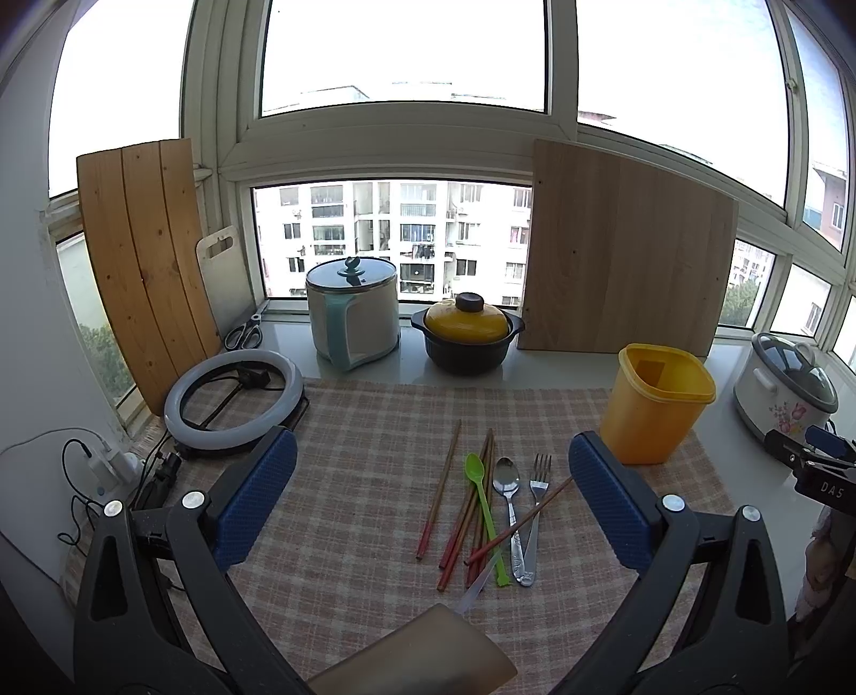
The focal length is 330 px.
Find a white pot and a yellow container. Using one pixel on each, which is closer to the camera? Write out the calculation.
White pot: at (352, 295), depth ≈ 50.2 cm
Yellow container: at (661, 392), depth ≈ 30.7 cm
Compare the depths: 30.7 < 50.2
Answer: yellow container
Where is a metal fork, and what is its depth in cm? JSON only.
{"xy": [539, 481], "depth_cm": 36.9}
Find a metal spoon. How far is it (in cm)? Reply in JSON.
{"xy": [506, 479], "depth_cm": 37.4}
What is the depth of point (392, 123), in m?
0.510
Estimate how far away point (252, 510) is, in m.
0.073
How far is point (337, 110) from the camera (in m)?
0.499
